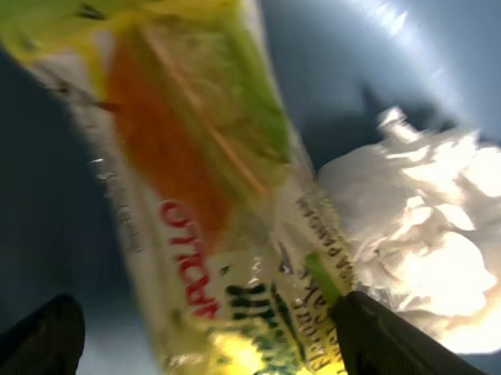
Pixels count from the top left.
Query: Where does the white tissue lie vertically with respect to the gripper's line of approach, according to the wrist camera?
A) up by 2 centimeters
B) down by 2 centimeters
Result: A) up by 2 centimeters
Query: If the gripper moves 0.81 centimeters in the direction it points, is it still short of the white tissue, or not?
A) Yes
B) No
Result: A) Yes
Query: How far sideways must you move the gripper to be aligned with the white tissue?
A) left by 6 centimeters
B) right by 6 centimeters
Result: B) right by 6 centimeters
